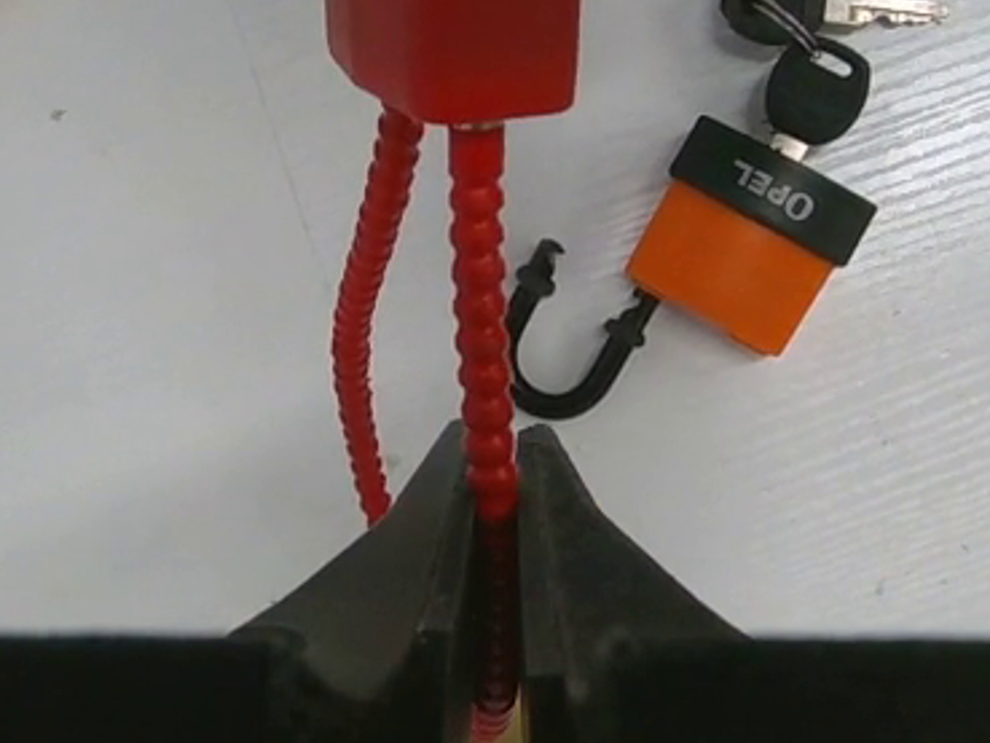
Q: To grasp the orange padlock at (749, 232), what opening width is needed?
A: approx. 4.1 cm
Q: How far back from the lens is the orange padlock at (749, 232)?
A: approx. 23.6 cm
